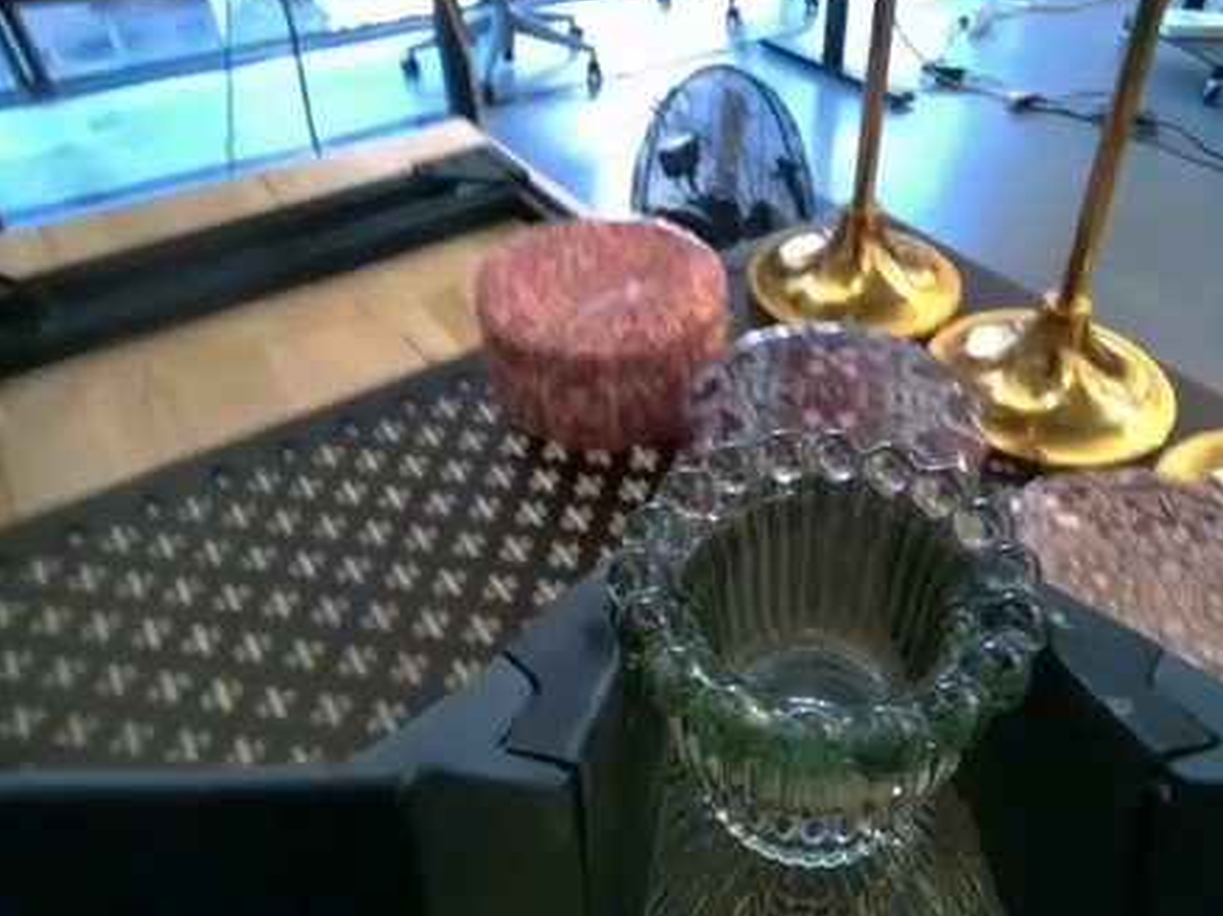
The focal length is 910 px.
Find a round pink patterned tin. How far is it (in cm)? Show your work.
Pixel: (604, 291)
Opposite edges: (484, 335), (727, 335)
Apparent size = 727 - 484 = 243 px
Physical size ≈ 5.6 cm
Depth = focal length × physical size / apparent size = 910 × 5.6 / 243 = 21.0 cm
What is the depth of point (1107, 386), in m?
0.236
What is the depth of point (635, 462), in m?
0.221
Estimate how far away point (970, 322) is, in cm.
25.9
